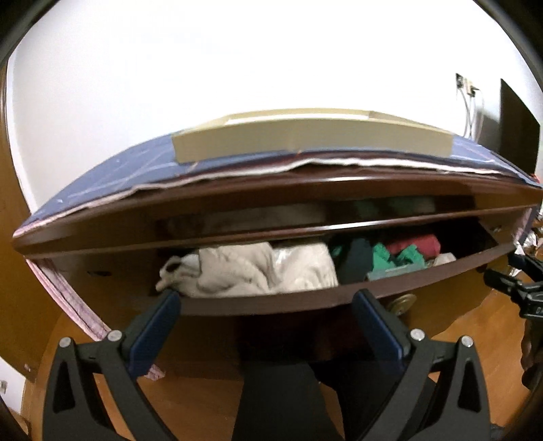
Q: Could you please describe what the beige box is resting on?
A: It is resting on a table covered with a blue cloth.
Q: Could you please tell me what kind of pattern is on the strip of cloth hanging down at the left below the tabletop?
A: A red and white pattern
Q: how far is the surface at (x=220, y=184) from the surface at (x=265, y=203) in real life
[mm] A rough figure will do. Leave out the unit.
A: 31
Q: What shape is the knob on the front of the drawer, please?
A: Round
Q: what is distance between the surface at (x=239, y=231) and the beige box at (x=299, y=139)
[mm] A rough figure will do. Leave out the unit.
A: 91
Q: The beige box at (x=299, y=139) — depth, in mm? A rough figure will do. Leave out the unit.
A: 164
